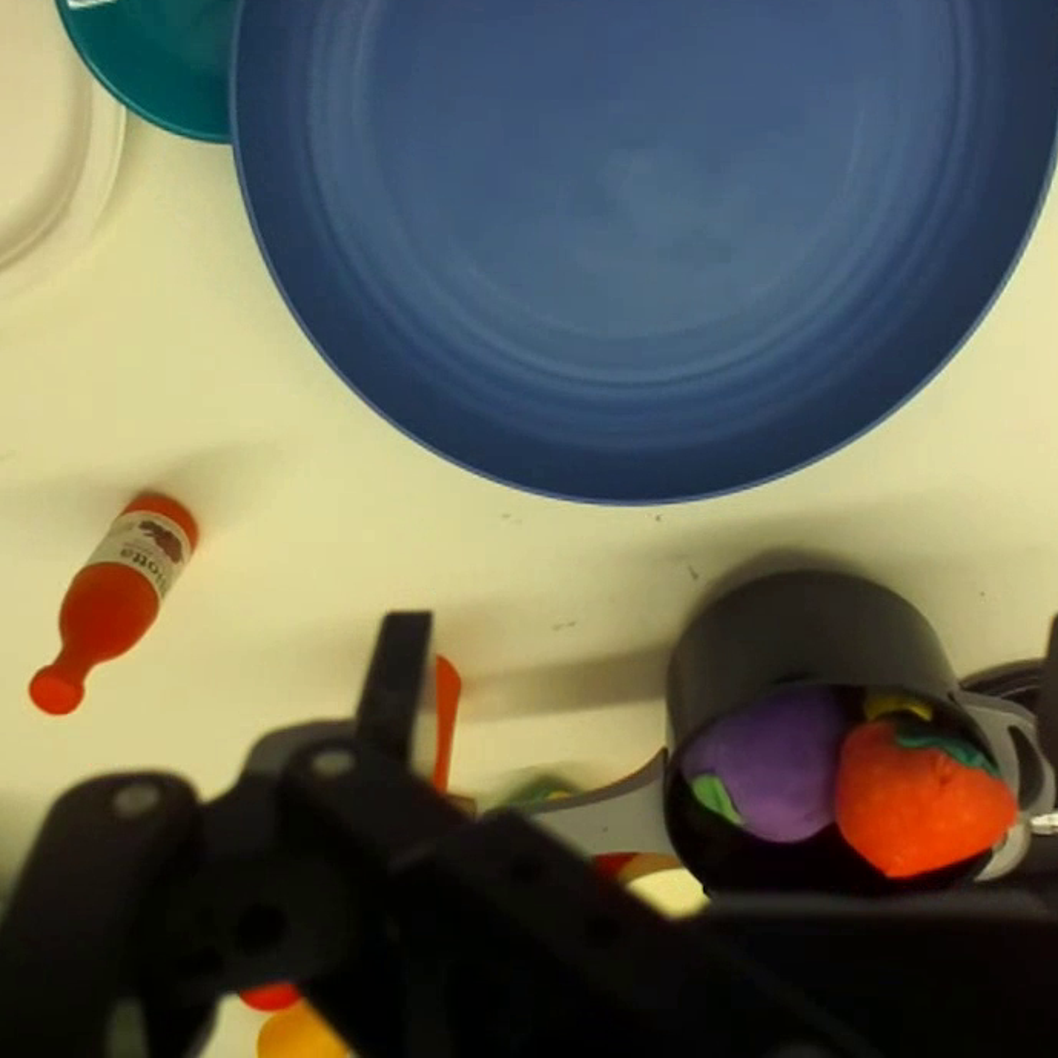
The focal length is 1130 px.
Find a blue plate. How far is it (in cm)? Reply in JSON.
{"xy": [647, 229], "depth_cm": 38.7}
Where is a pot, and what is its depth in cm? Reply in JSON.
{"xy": [810, 627], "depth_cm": 39.3}
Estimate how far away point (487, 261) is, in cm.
39.7
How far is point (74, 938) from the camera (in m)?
0.090
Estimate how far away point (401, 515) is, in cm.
45.0
